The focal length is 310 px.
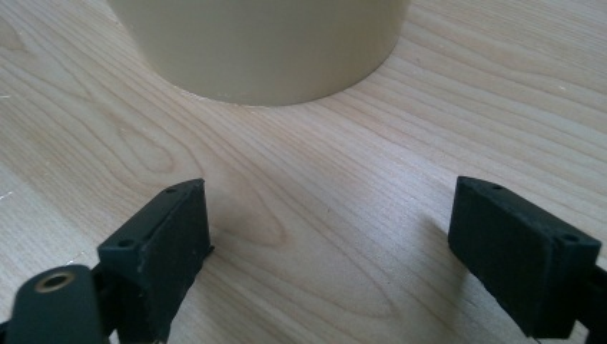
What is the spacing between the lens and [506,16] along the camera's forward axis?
15.8 cm

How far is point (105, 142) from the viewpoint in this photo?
0.12m

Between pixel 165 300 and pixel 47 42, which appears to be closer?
pixel 165 300

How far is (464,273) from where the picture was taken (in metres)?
0.10

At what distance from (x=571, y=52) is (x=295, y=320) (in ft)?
0.56

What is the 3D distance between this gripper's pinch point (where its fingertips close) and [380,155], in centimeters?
2.4

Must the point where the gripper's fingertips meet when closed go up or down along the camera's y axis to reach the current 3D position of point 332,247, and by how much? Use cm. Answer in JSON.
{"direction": "down", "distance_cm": 1.8}

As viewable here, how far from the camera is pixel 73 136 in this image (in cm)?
12.2

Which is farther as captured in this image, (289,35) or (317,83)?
(317,83)

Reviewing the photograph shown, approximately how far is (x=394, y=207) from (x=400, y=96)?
0.168 ft

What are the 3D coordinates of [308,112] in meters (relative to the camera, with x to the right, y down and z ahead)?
(0.002, -0.024, 0.128)

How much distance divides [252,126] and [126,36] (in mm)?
86

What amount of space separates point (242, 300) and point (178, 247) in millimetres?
34

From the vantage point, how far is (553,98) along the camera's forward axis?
132mm

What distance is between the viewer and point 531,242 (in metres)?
0.06

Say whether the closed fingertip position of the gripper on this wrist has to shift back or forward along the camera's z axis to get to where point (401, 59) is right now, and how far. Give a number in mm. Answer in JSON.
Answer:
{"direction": "forward", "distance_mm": 31}

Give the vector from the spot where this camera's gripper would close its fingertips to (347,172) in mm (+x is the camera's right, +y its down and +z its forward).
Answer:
(7, -6, 2)

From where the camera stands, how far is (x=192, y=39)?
103 millimetres

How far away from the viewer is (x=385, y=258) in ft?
0.32

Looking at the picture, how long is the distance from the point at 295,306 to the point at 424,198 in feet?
0.19

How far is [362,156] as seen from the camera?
0.12 m

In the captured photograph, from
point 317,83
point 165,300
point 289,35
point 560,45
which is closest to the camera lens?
point 165,300

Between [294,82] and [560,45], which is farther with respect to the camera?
[560,45]

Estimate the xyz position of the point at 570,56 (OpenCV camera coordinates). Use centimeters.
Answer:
(12.5, -5.4, 14.4)

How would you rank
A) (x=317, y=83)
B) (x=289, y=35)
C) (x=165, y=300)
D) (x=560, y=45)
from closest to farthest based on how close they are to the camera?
(x=165, y=300)
(x=289, y=35)
(x=317, y=83)
(x=560, y=45)

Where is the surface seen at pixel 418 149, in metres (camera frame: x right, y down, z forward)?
(0.044, -0.008, 0.119)

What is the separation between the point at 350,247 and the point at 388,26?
87 mm
